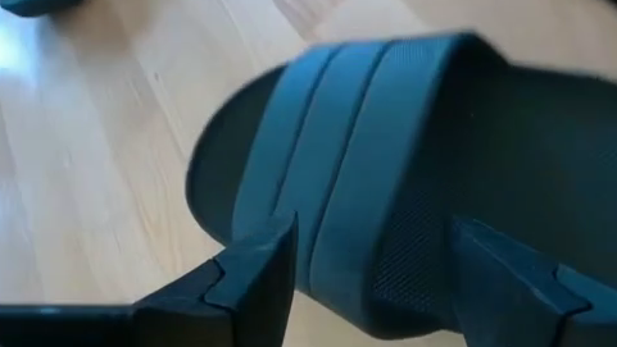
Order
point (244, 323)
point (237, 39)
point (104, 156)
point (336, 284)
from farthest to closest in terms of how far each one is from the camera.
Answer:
point (104, 156) > point (237, 39) > point (336, 284) > point (244, 323)

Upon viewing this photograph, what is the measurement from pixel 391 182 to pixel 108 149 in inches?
8.75

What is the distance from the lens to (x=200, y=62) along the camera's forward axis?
0.241 metres

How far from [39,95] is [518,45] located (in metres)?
0.346

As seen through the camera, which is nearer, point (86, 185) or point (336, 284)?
point (336, 284)

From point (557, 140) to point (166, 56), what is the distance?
223 millimetres

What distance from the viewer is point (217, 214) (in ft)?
0.560

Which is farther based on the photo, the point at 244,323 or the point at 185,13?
the point at 185,13

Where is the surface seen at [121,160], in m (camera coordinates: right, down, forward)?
(-0.115, -0.008, 0.262)

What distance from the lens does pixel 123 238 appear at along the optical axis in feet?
0.807

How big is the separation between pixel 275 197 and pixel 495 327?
7.3 centimetres

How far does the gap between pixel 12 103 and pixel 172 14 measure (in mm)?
192

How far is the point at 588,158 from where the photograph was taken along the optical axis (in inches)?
4.67

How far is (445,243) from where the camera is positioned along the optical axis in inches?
4.03

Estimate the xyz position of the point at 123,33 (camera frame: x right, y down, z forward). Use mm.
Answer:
(-127, -96, 289)

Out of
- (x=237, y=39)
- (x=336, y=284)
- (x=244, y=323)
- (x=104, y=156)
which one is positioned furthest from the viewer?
(x=104, y=156)

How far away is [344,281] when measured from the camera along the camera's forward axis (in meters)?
0.112

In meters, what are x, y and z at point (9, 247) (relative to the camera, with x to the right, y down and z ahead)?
(-0.215, 0.053, 0.312)

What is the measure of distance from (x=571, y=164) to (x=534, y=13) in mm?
63

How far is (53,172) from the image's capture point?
11.85 inches

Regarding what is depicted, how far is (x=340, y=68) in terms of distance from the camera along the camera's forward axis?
0.126 meters

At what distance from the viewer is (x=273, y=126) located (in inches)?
5.39

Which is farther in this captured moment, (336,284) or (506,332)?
(336,284)
